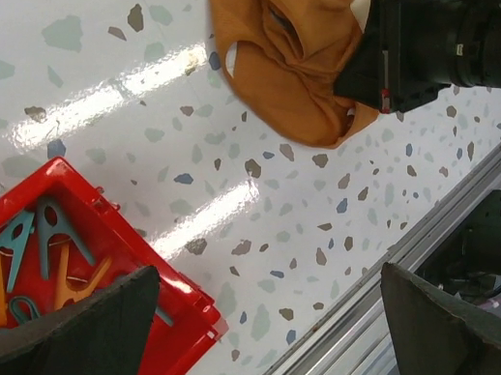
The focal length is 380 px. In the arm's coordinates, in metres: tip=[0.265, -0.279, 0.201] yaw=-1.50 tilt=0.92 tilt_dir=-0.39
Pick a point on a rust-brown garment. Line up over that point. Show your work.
Rust-brown garment: pixel (285, 60)
Going straight down, the gripper lands at: (163, 226)
Gap right in the image ≈ 0.107 m
Gap up in the image ≈ 0.149 m
Image right, in the arm's axes = (cos(yaw), sin(yaw)) = (cos(-1.50), sin(-1.50)) = (0.071, -0.997)
Image up, in the arm's axes = (-sin(yaw), cos(yaw)) = (0.997, 0.071)
Move = gap right × image right + gap up × image up = 0.107 × (0.071, -0.997) + 0.149 × (0.997, 0.071) = (0.156, -0.096) m
New position = tip + move = (0.265, -0.279) + (0.156, -0.096) = (0.421, -0.375) m
Distance to move = √(0.156² + (-0.096)²) = 0.183 m
Lined up before the move (within 0.02 m)? 0.183 ≥ 0.02, so no
